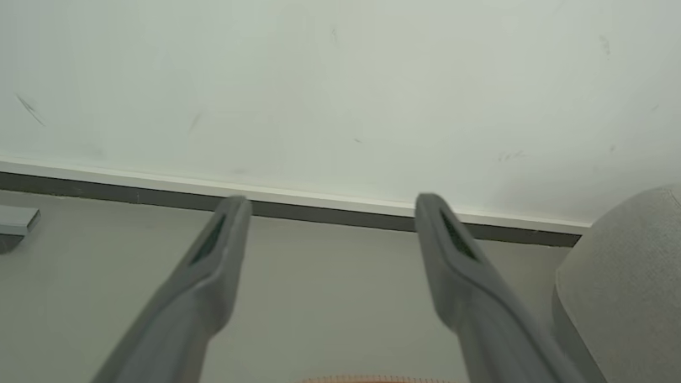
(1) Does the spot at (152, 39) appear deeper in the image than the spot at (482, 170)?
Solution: no
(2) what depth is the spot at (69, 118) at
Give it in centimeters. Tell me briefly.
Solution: 66.7 cm.
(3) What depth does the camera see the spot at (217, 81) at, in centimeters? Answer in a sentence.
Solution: I'd say 64.7 cm.
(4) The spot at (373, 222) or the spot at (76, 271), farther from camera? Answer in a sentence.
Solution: I'd go with the spot at (373, 222).
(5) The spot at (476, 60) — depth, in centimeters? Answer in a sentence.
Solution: I'd say 66.0 cm.
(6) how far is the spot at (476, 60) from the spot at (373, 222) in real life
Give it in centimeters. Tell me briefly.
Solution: Somewhere around 36.9 cm.
